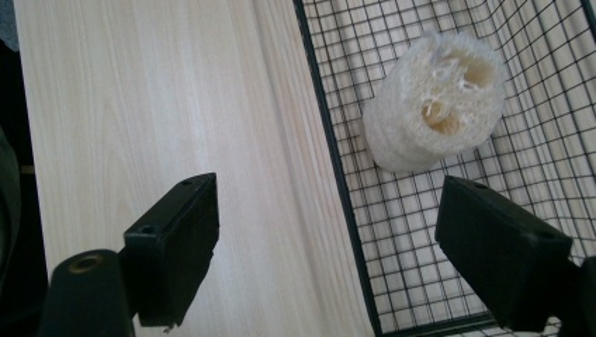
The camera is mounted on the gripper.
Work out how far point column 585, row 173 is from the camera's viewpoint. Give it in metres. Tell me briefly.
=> From where the picture was taken, point column 585, row 173 is about 0.218 m away.
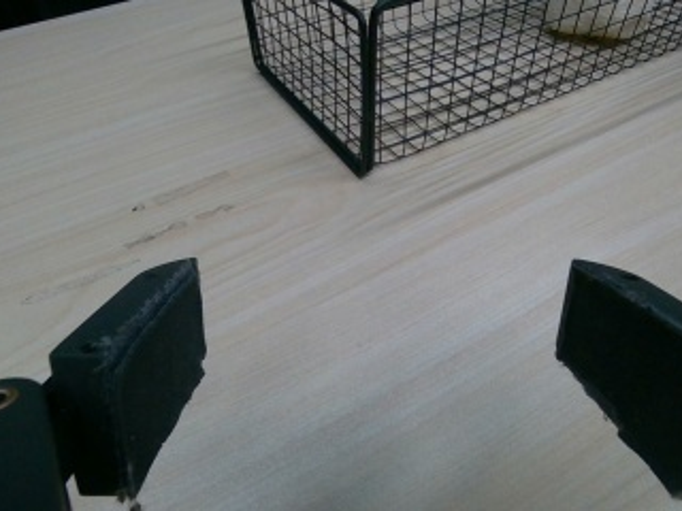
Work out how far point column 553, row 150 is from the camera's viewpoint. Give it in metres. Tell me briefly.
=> From where the picture was taken, point column 553, row 150 is about 0.244 m away.
